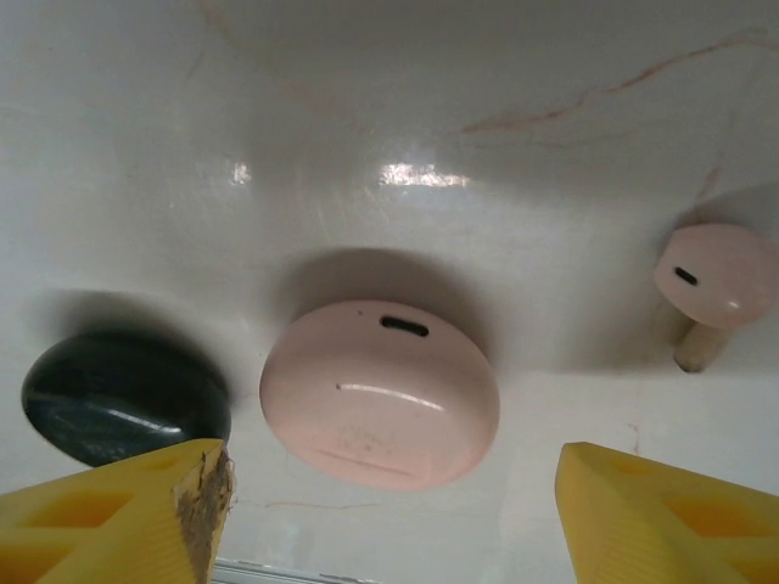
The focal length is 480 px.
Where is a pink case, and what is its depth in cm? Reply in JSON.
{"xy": [379, 396], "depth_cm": 8.3}
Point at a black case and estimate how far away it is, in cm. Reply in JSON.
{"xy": [122, 396], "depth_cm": 10.4}
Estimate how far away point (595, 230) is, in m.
0.077
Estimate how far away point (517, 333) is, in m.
0.096
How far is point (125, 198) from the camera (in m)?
0.088
